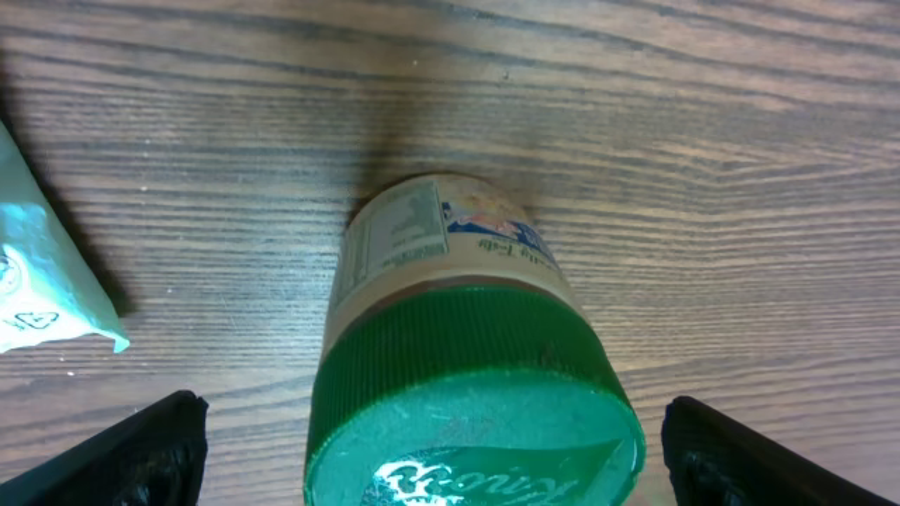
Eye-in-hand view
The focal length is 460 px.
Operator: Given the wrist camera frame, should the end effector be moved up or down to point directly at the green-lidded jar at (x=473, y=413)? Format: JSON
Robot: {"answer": "up"}
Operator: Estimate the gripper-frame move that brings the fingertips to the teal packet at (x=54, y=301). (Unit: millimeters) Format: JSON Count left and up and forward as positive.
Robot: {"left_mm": 111, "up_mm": 5, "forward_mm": 38}
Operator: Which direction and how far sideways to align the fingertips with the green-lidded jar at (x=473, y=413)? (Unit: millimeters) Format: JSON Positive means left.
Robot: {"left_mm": -5}
